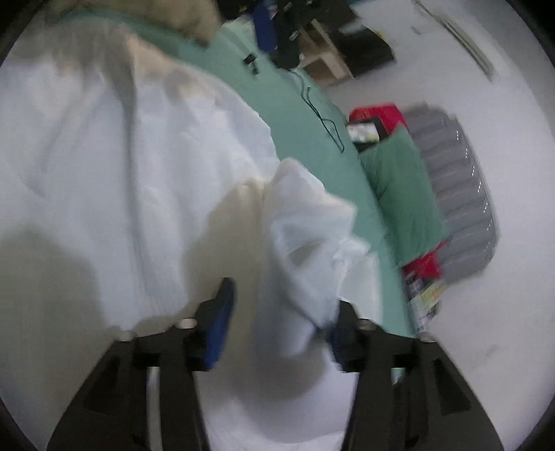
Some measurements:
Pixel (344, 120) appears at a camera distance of 118 centimetres.
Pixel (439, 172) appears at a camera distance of 126 centimetres.
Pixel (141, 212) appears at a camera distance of 11 centimetres.
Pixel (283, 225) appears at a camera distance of 10 centimetres.
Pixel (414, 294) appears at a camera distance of 96 centimetres.
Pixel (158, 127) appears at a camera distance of 13 centimetres.
